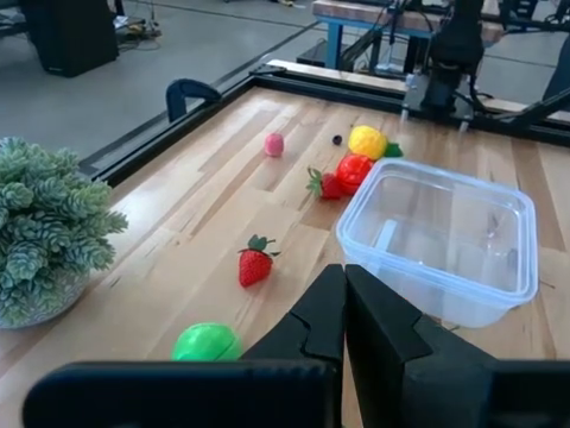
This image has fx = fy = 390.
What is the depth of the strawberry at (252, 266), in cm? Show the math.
Physical size ≈ 5.2 cm
Edges: (243, 285), (266, 238)
Size in the image = √((266 - 243)² + (285 - 238)²) = 52 px
Distance = focal length × physical size / size in the image = 390 × 5.2 / 52 = 39.0 cm
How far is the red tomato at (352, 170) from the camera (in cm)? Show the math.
Physical size ≈ 4.7 cm
Edges: (342, 185), (362, 156)
Size in the image = √((362 - 342)² + (185 - 156)²) = 35 px
Distance = focal length × physical size / size in the image = 390 × 4.7 / 35 = 52.4 cm
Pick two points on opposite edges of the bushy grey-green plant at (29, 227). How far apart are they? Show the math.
Physical size ≈ 11.8 cm
Edges: (29, 144), (29, 303)
Size in the image = 303 - 144 = 159 px
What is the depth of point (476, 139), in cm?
65.7
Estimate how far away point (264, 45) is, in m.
4.025
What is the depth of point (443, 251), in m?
0.427
